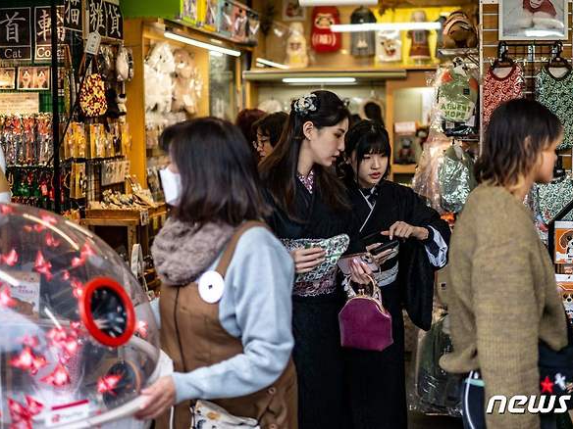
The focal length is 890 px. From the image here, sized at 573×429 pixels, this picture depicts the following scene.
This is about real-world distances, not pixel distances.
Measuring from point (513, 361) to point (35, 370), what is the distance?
120 cm

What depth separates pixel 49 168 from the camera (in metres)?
5.20

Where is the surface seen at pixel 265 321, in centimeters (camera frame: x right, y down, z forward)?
(-5, 26, 216)

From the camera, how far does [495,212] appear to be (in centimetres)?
236

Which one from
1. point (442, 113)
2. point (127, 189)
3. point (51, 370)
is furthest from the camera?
point (127, 189)

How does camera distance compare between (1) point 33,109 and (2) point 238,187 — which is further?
(1) point 33,109

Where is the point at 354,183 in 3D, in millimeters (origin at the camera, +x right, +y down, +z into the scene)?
(320, -145, 4156)

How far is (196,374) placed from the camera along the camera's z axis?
2148mm

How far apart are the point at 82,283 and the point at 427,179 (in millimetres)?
3382

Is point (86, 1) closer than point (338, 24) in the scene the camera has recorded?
Yes

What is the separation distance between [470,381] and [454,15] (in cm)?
354

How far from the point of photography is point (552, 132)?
8.12 ft

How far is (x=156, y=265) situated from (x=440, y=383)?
2.83 metres

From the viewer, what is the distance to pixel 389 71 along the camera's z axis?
8.99 metres

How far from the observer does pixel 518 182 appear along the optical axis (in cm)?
247

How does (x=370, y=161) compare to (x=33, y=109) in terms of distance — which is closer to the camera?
(x=370, y=161)

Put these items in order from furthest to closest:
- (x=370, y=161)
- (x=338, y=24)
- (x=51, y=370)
1. (x=338, y=24)
2. (x=370, y=161)
3. (x=51, y=370)

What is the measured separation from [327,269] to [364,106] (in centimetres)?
601

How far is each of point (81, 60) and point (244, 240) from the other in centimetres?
358

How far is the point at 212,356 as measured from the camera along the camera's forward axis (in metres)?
2.30

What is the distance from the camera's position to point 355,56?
9.94 metres

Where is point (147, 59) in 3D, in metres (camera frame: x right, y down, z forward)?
(-1.06, -1.19, 6.81)

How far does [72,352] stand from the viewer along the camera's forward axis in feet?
7.05
